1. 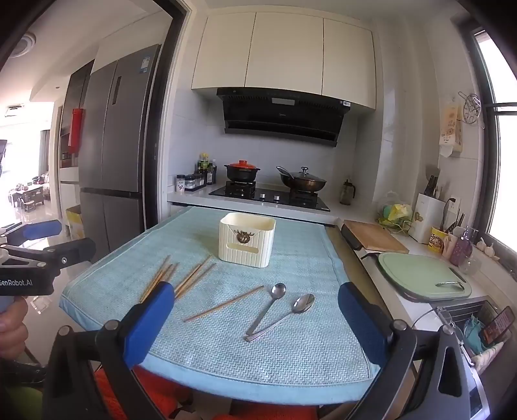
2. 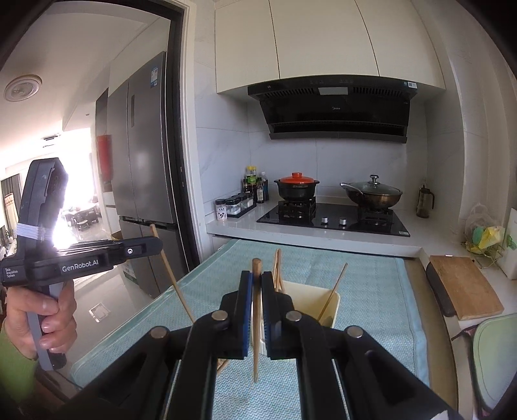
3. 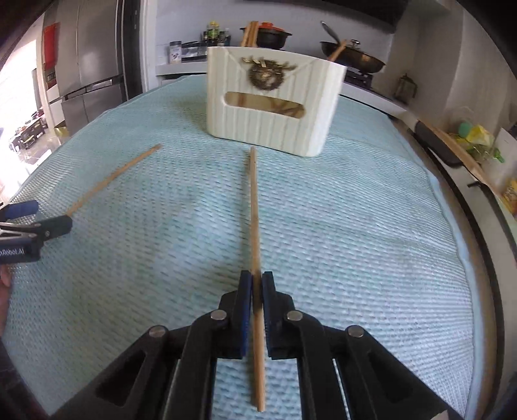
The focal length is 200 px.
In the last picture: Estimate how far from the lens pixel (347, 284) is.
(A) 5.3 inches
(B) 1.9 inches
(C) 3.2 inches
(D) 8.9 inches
A
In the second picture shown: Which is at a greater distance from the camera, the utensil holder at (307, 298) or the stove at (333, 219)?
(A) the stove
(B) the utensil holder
A
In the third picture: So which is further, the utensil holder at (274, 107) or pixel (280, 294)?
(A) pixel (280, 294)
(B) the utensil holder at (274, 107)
B
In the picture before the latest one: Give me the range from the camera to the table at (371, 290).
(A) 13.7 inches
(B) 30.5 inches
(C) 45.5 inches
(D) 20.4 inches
D
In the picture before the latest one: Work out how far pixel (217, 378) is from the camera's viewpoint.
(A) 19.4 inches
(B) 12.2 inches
B
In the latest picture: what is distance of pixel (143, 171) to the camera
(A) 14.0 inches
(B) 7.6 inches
B
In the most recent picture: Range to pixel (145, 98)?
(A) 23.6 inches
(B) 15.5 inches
B
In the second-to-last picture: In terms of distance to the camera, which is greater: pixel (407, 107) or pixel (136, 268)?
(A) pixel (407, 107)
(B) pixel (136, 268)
B
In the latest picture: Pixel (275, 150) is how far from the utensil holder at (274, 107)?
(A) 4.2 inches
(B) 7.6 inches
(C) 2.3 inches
C
